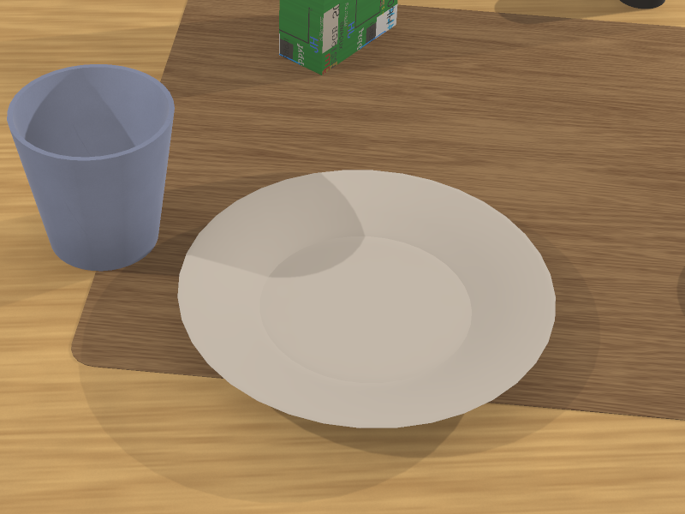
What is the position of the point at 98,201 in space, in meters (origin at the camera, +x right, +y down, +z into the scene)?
(-0.131, -0.030, 0.730)

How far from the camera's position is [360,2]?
929mm

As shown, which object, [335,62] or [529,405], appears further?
[335,62]

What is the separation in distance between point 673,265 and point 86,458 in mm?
357

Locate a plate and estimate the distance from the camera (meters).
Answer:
[366, 299], 0.758 meters

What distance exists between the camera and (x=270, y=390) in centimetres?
68.8

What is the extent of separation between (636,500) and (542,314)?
11.8 centimetres

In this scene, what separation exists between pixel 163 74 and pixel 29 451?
0.34m

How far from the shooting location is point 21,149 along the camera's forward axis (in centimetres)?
72.0

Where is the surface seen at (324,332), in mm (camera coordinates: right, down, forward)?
(-10, 41, 737)

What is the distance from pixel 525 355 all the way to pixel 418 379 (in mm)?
58

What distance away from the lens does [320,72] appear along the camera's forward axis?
0.93 metres

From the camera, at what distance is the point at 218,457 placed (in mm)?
675

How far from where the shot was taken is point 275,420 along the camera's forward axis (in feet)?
2.28

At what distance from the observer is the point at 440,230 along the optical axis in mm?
796

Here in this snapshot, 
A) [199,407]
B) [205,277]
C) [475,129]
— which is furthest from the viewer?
[475,129]

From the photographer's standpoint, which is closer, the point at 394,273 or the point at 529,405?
the point at 529,405

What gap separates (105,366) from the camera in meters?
0.72
